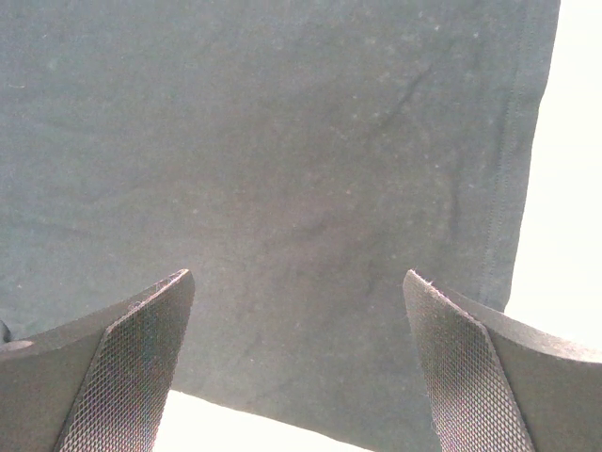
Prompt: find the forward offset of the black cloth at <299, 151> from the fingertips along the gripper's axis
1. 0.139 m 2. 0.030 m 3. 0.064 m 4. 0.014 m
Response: 1. 0.139 m

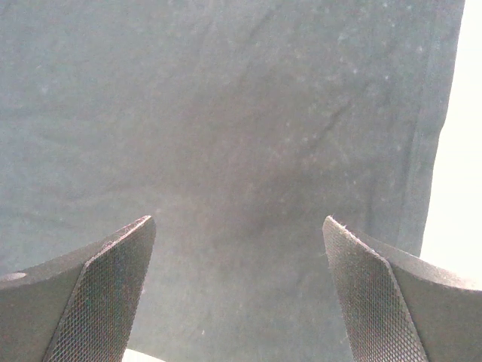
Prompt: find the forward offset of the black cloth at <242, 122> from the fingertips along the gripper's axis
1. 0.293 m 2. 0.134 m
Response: 2. 0.134 m

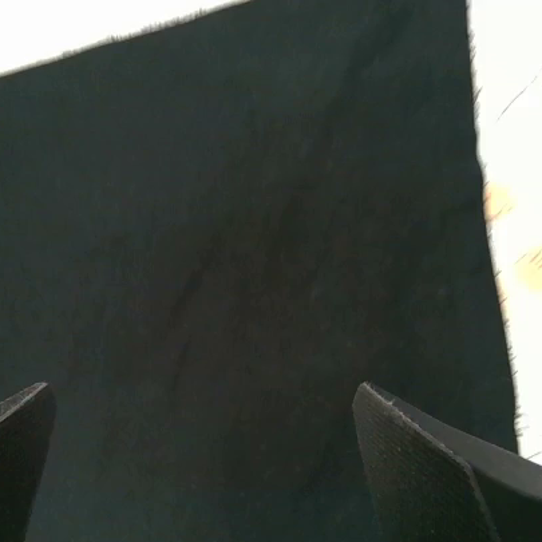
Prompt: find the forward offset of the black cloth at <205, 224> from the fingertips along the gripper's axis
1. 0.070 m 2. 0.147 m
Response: 2. 0.147 m

